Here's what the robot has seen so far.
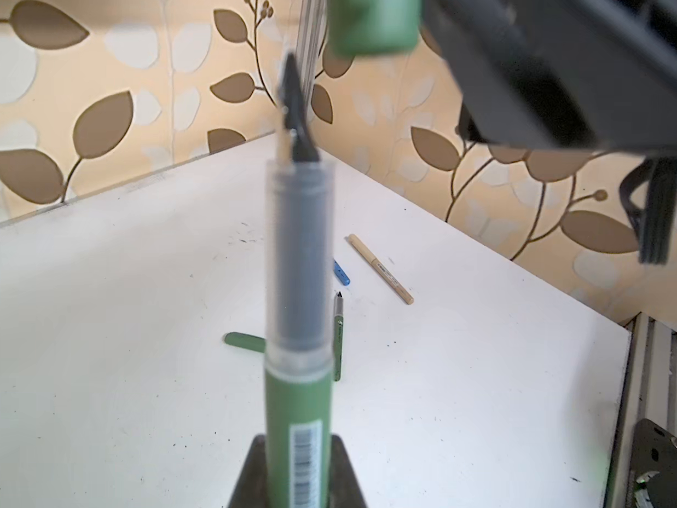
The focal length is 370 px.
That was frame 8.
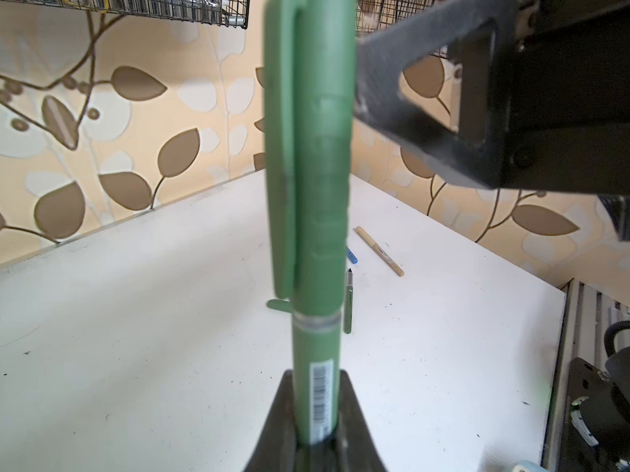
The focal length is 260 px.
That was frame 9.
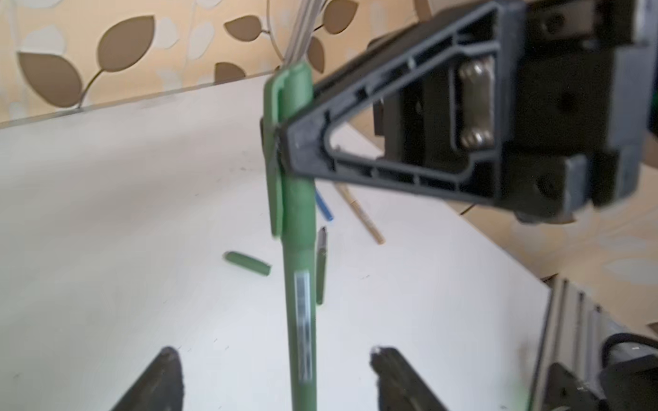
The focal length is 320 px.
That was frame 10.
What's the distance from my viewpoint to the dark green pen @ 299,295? approx. 11.4 cm
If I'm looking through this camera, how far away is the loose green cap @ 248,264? approx. 39.7 cm
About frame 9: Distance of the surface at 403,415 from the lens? approx. 32.9 cm
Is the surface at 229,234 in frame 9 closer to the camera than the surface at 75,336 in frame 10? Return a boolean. false
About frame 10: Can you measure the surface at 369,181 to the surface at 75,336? approx. 33.0 cm
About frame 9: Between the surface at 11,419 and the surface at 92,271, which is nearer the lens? the surface at 11,419
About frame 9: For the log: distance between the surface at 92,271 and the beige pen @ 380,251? approx. 50.1 cm
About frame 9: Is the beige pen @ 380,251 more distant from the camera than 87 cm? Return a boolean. false
